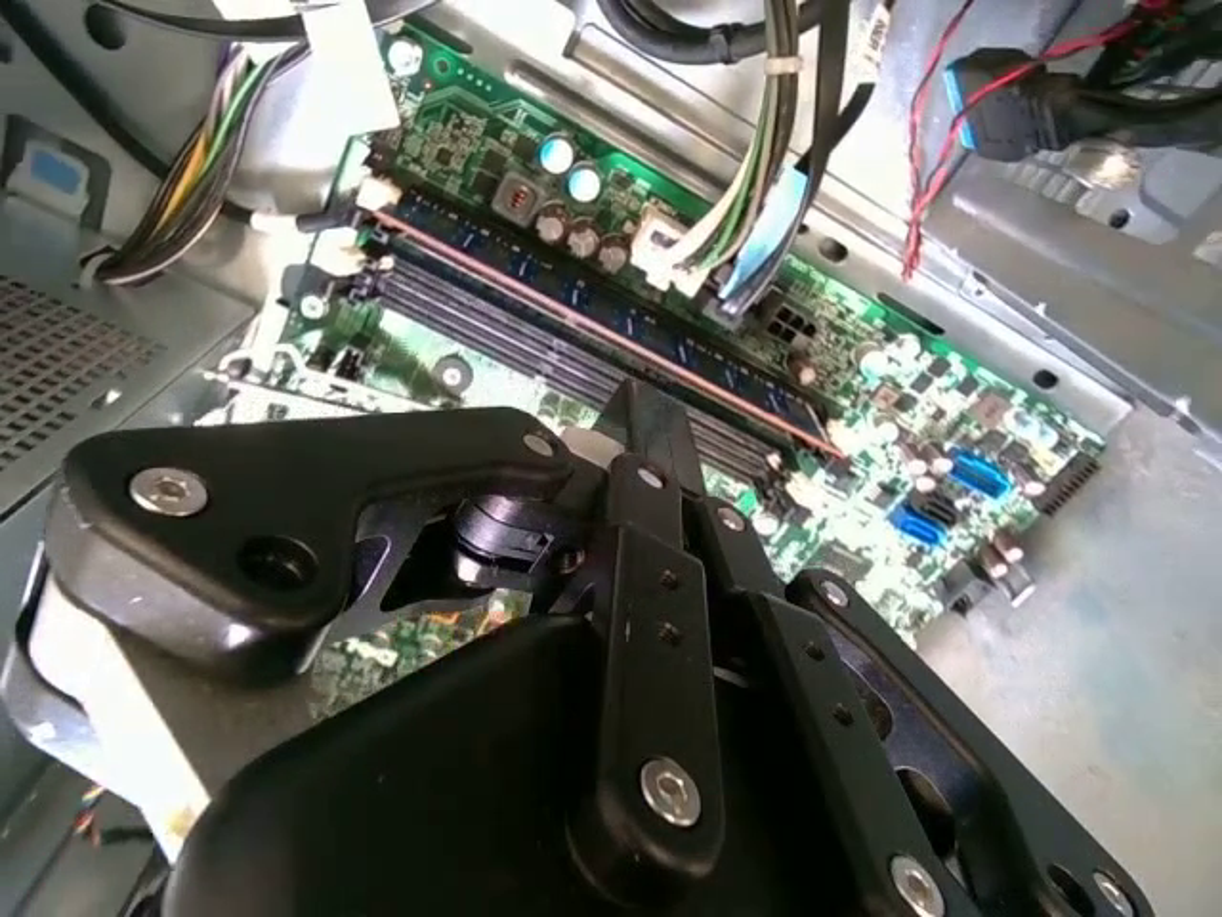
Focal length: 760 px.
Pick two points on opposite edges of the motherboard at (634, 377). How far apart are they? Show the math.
True size ~ 24.0 cm
Edges: (343, 231), (1030, 577)
Size in pixels = sqrt((1030 - 343)**2 + (577 - 231)**2) = 769 px
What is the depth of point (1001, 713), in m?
0.242
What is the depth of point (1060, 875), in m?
0.079
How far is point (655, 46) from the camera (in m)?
0.188
